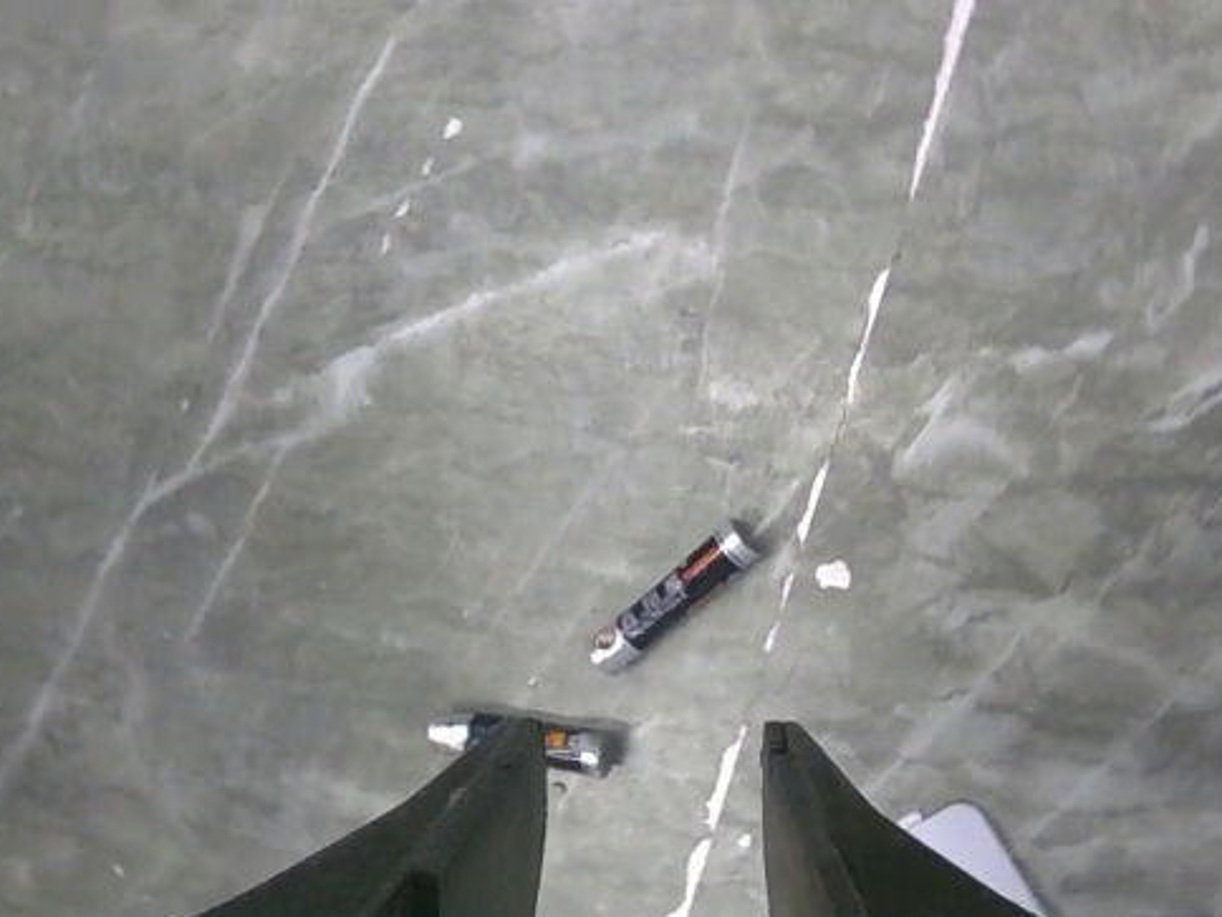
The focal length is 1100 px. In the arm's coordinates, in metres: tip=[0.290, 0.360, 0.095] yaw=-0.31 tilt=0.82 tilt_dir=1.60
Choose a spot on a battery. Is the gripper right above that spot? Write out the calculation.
Battery: at (725, 554)
Spot straight below the gripper: (801, 647)
Error right in the picture ≈ -0.014 m
Error up in the picture ≈ 0.020 m
Picture right, in the arm's axes = (cos(yaw), sin(yaw)) = (cos(-0.31), sin(-0.31)) = (0.952, -0.305)
Picture up, in the arm's axes = (-sin(yaw), cos(yaw)) = (0.305, 0.952)
Move = error right × picture right + error up × picture up = -0.014 × (0.952, -0.305) + 0.020 × (0.305, 0.952) = (-0.007, 0.023) m
New position = tip + move = (0.290, 0.360) + (-0.007, 0.023) = (0.283, 0.383) m
Length of the move = √((-0.007)² + 0.023²) = 0.024 m
Lined up (within 0.02 m)? 0.024 ≥ 0.02, so no
